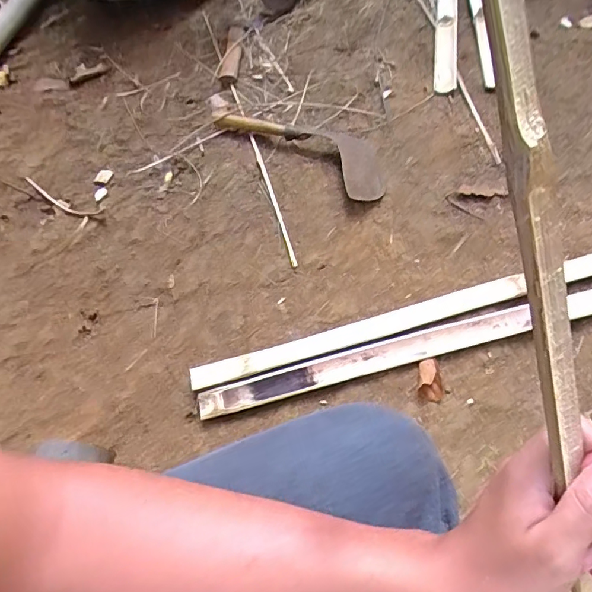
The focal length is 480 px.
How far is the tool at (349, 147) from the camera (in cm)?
89.6
